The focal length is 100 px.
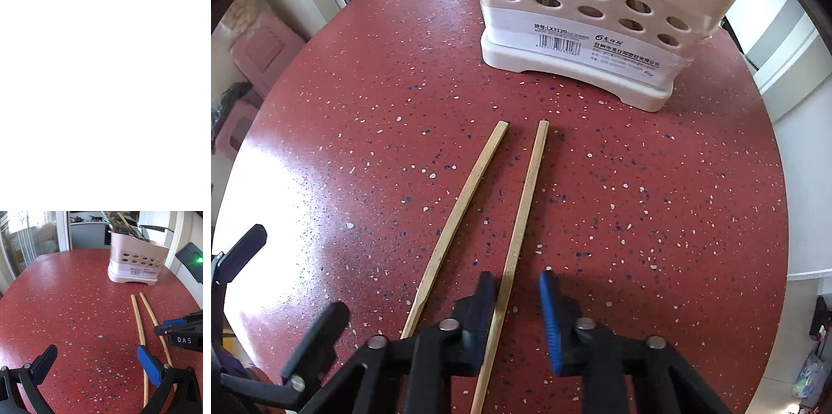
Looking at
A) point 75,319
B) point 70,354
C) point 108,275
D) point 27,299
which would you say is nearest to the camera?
point 70,354

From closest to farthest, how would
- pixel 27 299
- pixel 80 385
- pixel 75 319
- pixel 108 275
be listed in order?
pixel 80 385
pixel 75 319
pixel 27 299
pixel 108 275

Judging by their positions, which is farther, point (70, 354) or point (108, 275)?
point (108, 275)

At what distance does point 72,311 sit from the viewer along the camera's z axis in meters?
0.184

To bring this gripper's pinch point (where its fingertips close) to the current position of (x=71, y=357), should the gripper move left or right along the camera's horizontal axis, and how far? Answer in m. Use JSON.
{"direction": "left", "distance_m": 0.039}

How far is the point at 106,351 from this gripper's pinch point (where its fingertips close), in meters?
0.025

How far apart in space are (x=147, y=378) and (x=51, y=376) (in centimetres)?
14.7

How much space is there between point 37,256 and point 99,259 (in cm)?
56.7

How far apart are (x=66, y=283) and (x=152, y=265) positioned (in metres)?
0.238

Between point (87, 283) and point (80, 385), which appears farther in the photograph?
point (87, 283)

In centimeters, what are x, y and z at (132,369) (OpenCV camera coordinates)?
(4.8, 8.6, 12.2)

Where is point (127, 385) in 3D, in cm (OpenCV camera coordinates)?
(3.9, 10.4, 10.7)

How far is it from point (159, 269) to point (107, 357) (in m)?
0.259

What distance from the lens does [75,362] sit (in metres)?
0.126

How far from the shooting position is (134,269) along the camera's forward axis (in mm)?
219

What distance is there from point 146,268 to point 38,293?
0.966 ft

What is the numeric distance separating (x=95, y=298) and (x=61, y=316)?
8.0cm

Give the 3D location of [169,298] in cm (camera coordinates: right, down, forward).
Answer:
(20.3, -4.4, 23.2)

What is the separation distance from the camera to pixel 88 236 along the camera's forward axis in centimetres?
141.6

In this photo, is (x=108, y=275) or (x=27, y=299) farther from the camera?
(x=108, y=275)

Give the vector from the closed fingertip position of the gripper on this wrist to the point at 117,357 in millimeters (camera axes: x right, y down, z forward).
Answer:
(31, 27, 6)

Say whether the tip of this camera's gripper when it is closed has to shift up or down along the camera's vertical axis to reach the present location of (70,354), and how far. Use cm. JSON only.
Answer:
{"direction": "down", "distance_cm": 2.3}

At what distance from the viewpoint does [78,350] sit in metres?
0.137

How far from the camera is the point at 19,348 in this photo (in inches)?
4.90

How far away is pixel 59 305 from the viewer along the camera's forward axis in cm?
19.1

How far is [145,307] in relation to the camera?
20.2cm

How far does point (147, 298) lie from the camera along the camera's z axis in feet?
0.727
